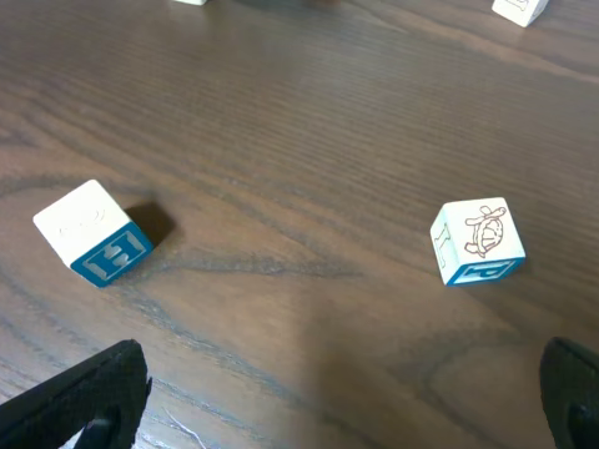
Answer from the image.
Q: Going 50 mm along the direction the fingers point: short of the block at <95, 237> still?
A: Yep.
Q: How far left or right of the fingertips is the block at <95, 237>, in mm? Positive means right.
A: -101
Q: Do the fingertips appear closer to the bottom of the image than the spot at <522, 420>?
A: Nope.
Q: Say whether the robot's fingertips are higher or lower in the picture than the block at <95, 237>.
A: Lower.
